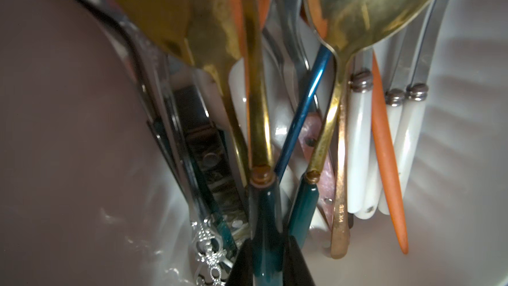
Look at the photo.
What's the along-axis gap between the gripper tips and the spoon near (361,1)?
0.5 cm
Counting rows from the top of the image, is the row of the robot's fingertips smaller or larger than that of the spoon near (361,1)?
larger
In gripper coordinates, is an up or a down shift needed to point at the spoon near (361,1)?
up
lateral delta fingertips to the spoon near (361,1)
right 2.7 cm
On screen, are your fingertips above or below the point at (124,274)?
above
